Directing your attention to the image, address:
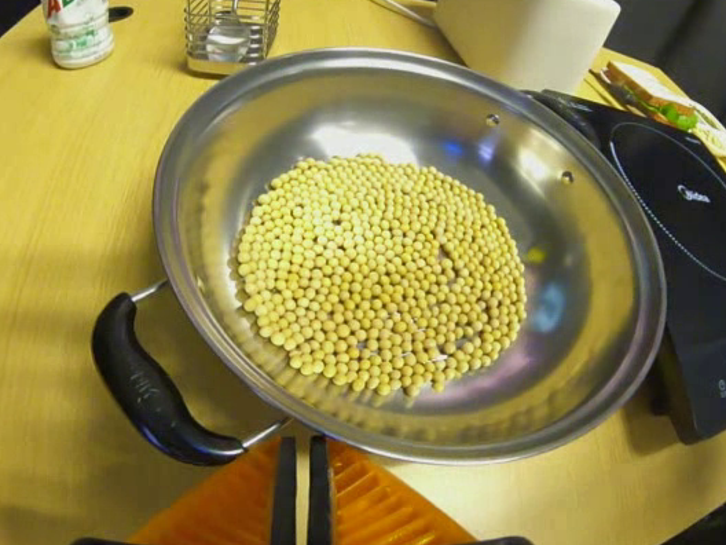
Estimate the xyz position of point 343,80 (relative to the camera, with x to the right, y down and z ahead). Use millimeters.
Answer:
(-10, -139, 257)

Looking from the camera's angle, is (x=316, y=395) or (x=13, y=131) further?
(x=13, y=131)

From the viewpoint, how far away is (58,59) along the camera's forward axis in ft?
0.98

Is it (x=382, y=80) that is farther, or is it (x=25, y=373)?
(x=382, y=80)

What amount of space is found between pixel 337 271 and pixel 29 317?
0.18 metres

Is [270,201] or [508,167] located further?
[508,167]

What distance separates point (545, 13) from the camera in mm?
314

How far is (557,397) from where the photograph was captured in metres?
0.20

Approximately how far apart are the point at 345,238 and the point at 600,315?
0.526 ft

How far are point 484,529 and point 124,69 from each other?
1.602ft

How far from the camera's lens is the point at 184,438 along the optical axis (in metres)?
0.14

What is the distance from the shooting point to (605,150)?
1.030ft

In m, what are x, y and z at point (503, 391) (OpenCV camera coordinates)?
(0.075, 0.070, 0.214)

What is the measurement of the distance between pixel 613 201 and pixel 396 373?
191mm

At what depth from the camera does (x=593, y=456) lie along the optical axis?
0.22 metres

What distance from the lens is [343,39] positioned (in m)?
0.44

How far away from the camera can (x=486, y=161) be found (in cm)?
29.6

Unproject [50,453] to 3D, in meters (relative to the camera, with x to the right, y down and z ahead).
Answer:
(-0.146, 0.106, 0.157)

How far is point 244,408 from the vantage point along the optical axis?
199mm

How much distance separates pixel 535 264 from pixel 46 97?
42.6cm

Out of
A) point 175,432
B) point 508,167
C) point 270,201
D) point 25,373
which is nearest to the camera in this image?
point 175,432

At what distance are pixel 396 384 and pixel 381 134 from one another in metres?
0.19

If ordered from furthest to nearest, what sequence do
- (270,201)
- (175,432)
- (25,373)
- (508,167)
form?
(508,167)
(270,201)
(25,373)
(175,432)
